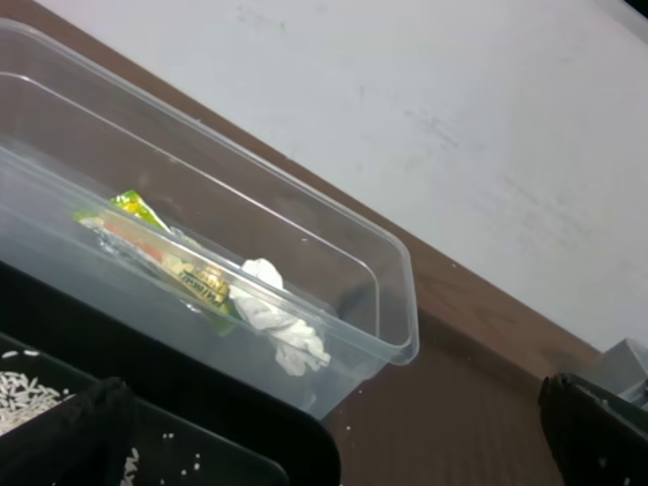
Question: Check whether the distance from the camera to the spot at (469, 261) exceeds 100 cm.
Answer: No

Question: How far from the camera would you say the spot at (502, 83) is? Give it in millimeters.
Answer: The spot at (502, 83) sits about 528 mm away.

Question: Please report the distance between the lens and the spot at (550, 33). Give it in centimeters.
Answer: The spot at (550, 33) sits about 49.7 cm away.

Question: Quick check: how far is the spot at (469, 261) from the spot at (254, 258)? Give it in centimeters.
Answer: I'd say 38.6 cm.

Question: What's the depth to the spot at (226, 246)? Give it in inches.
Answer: About 14.6 in from the camera.

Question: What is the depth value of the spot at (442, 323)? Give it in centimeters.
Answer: About 49.8 cm from the camera.

